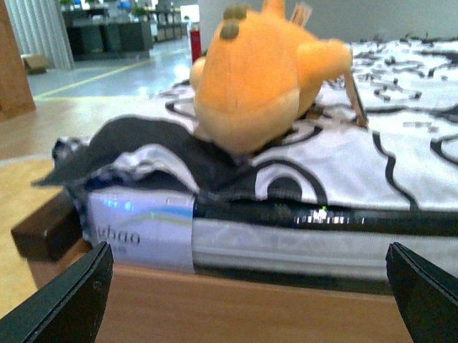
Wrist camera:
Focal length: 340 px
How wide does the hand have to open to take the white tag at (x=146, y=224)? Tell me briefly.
80 mm
